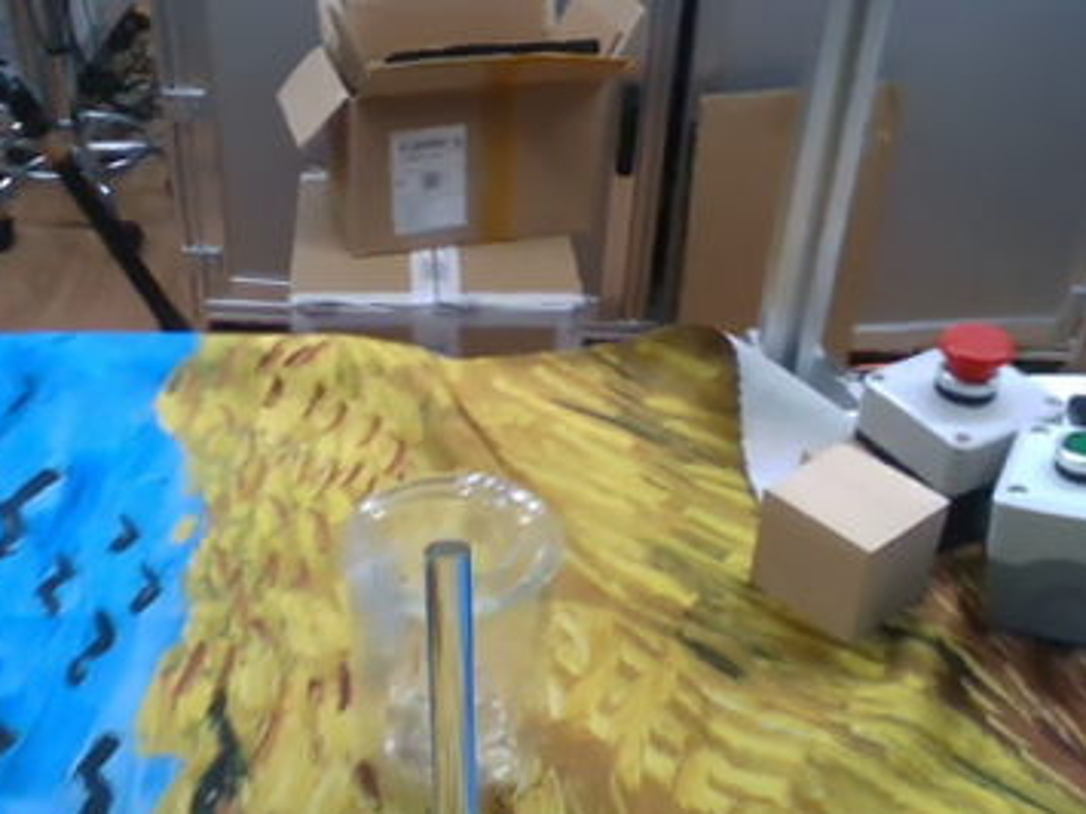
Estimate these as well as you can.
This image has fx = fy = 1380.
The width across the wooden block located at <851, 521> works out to 8.6 centimetres.
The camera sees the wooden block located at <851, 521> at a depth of 61.1 centimetres.
